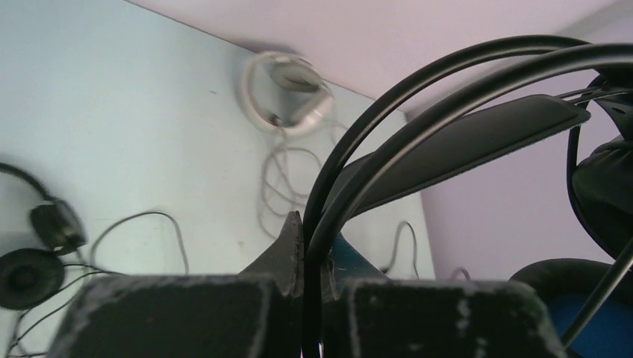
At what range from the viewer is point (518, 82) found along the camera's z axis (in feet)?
0.261

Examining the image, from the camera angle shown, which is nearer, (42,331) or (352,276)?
(42,331)

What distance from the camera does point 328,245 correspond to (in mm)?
93

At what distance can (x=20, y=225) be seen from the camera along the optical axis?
1.318 feet

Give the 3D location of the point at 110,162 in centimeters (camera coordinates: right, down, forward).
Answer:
(-31.9, -2.6, 48.6)

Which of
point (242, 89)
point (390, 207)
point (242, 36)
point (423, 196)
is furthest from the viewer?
point (423, 196)

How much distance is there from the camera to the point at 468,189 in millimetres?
932

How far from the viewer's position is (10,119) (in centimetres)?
42.6

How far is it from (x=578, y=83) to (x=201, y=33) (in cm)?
84.0

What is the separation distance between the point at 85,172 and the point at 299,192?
38.4 cm

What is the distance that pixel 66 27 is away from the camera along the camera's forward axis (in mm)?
501

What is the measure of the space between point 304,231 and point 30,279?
0.424 m

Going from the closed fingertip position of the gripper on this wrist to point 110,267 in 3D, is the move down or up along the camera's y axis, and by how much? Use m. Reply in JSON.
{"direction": "down", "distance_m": 0.106}

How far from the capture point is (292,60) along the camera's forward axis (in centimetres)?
68.1

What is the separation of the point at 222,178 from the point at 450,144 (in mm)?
541

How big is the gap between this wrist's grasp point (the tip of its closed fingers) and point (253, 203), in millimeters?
488

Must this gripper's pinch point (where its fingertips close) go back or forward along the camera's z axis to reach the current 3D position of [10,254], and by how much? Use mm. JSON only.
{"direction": "forward", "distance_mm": 213}

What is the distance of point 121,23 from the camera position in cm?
55.8

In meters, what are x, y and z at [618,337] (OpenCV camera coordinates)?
(0.138, 0.073, 0.147)

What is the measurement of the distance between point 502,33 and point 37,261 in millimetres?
970

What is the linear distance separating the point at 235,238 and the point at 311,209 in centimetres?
50.1

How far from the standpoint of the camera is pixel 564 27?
30.09 inches

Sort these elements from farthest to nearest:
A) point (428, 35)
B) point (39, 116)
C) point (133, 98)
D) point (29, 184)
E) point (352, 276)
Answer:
point (428, 35)
point (133, 98)
point (39, 116)
point (29, 184)
point (352, 276)

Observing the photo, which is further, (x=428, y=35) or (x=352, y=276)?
(x=428, y=35)

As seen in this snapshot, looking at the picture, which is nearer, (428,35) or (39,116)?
(39,116)

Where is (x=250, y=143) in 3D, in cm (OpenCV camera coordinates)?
(-14.1, -7.4, 65.8)

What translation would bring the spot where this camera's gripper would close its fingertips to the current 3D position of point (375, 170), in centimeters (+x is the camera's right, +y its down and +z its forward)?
(1.8, -2.0, -6.3)
